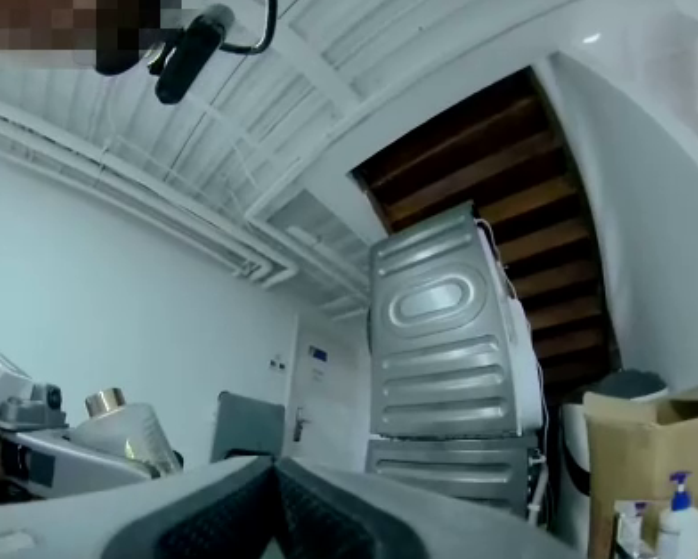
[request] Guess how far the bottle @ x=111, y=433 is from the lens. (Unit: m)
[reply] About 0.105 m.
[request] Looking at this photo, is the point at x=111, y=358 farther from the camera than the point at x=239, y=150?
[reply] No
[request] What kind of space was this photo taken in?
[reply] An indoor utility or laundry area
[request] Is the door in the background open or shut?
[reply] The door in the background is shut.
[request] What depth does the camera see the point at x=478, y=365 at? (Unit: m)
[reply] Roughly 0.790 m.
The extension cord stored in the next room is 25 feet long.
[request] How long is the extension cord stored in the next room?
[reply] 25 feet
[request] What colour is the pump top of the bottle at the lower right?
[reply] Blue
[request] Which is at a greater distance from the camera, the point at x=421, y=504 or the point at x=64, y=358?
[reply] I'd go with the point at x=64, y=358.
